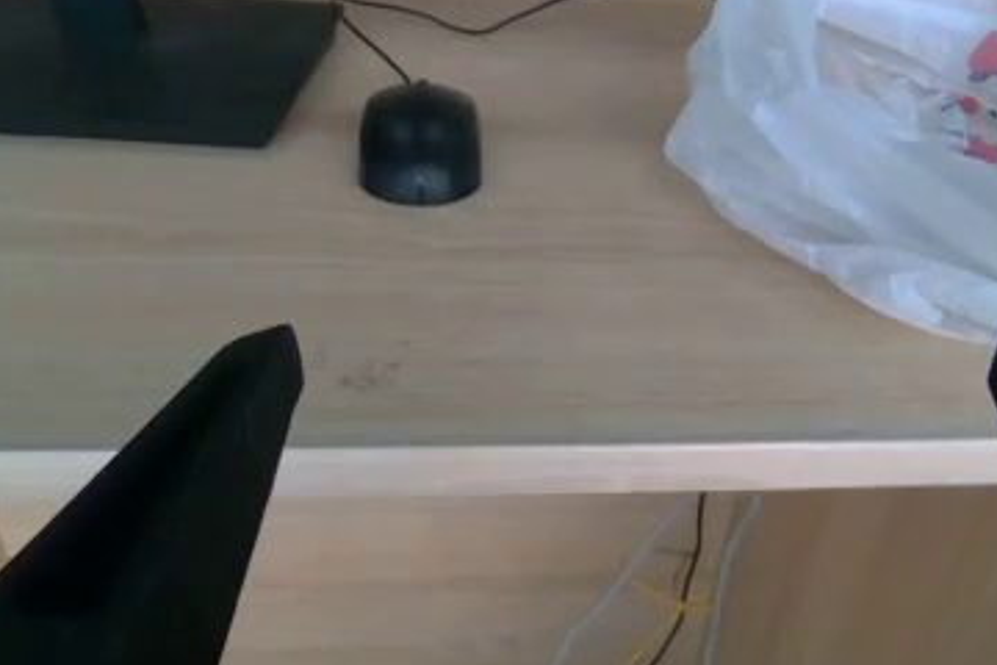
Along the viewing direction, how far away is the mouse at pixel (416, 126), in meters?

The depth is 0.373 m.

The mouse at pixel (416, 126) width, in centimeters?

Around 4.9 cm across.

